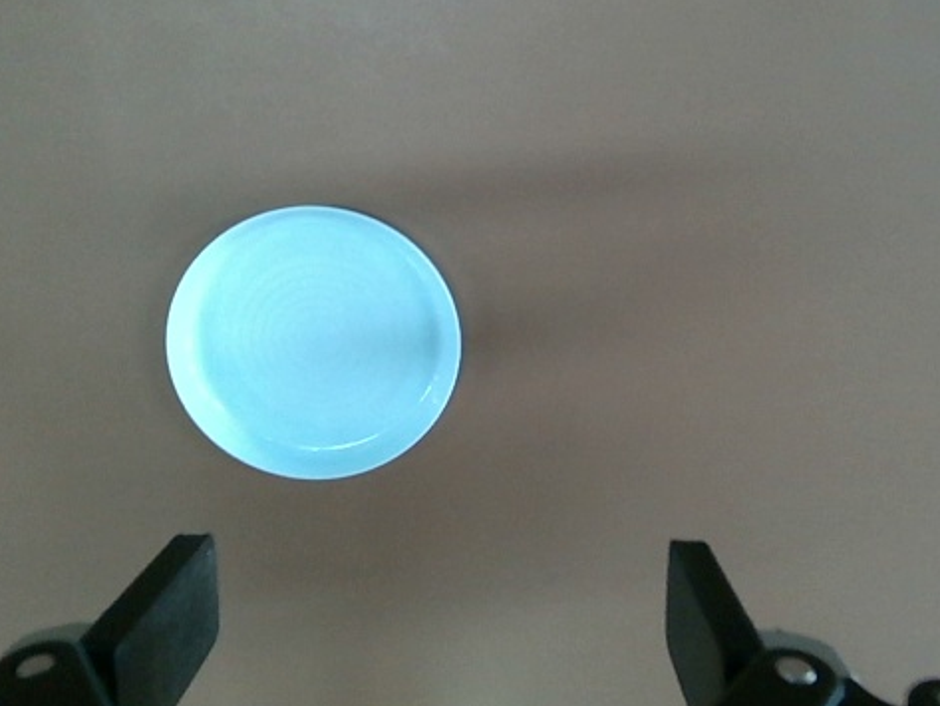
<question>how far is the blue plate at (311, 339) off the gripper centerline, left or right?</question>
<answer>11.0 centimeters to the left</answer>
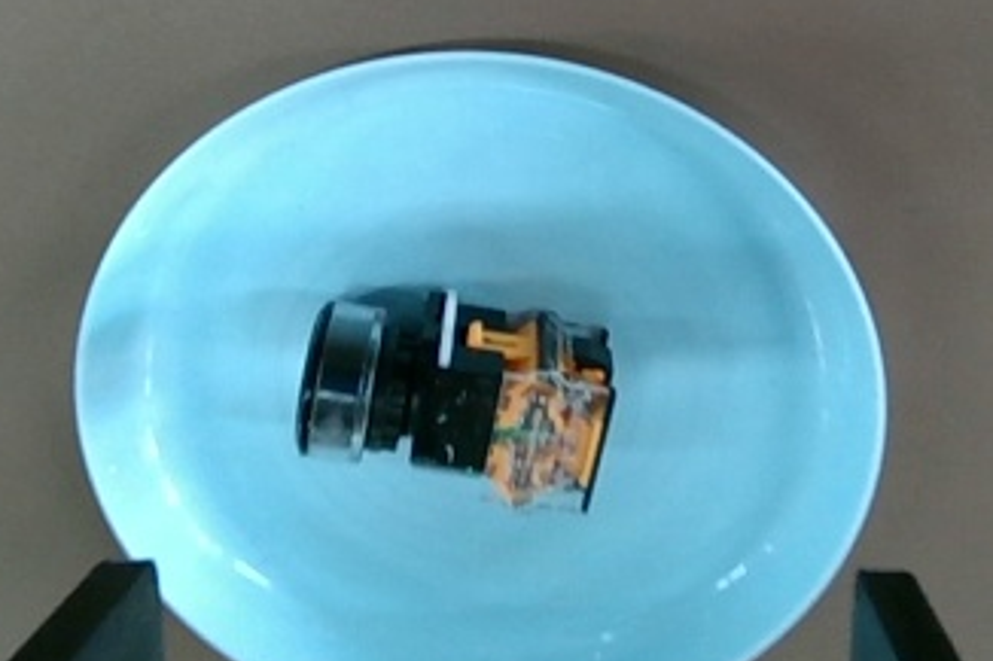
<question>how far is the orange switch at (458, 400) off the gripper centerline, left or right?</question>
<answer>1.8 centimeters to the left</answer>
